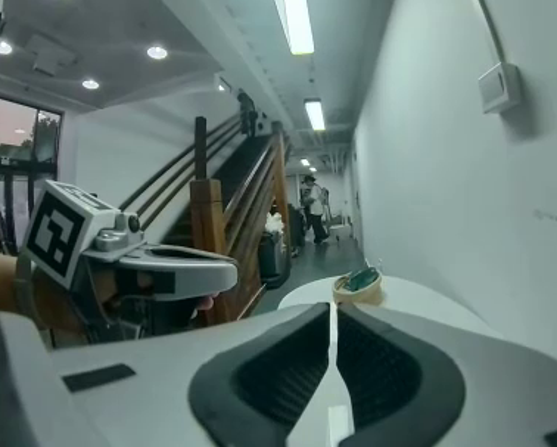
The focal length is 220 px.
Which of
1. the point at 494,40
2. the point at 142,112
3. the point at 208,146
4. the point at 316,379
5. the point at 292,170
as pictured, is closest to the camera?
the point at 316,379

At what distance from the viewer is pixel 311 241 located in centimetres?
414.3

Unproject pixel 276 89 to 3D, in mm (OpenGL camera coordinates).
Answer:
(-96, 1705, -2596)

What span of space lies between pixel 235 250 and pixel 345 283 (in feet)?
4.577

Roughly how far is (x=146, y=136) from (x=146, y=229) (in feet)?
3.777

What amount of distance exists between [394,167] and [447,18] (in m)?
0.946

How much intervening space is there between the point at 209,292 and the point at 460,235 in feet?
2.326

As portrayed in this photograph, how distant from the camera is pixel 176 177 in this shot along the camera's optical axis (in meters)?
3.108

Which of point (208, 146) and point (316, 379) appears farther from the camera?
point (208, 146)

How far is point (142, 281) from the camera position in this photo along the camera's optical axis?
175 millimetres

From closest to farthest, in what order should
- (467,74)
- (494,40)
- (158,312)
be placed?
(158,312), (494,40), (467,74)

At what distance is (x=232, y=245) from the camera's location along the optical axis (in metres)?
1.905

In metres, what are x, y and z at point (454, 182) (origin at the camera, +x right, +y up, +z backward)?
(0.544, 0.122, -0.544)

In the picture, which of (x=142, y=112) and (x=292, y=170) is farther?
(x=292, y=170)

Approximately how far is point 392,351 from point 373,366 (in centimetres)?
1.5

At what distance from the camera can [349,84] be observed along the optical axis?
7.722ft

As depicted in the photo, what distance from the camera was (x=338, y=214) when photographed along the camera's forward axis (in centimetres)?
402.1

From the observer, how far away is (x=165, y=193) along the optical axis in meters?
3.015

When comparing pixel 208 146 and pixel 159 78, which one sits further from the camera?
pixel 208 146

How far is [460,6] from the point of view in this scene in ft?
0.971

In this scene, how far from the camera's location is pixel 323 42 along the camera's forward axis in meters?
1.646

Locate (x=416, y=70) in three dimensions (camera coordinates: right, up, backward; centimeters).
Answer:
(55.3, 65.4, -68.4)

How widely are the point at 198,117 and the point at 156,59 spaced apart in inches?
45.84
